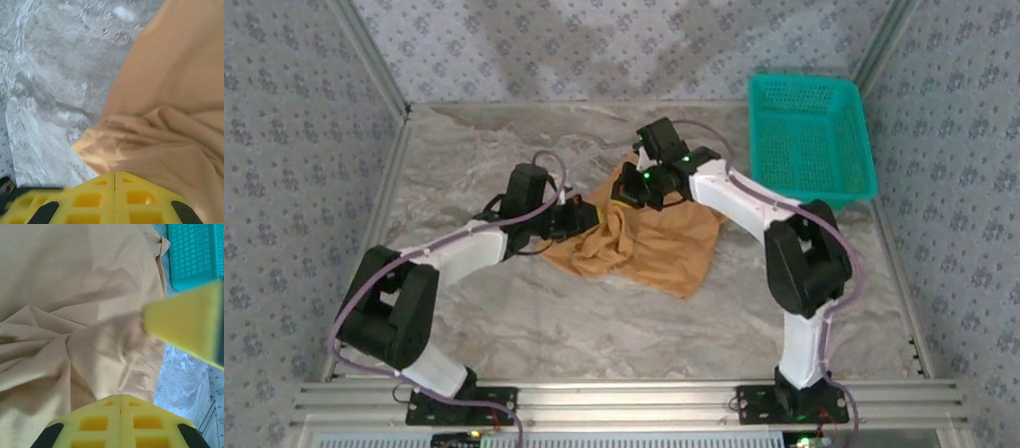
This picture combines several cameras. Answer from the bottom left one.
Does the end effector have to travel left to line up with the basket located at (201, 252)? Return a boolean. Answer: False
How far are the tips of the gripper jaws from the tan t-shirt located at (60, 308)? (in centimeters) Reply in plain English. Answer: The gap is 12.1 cm.
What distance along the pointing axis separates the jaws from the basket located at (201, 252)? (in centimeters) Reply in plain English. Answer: 32.5 cm along the approach axis.
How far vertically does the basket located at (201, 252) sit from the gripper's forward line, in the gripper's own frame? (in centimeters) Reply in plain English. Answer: Go 6.7 cm up.
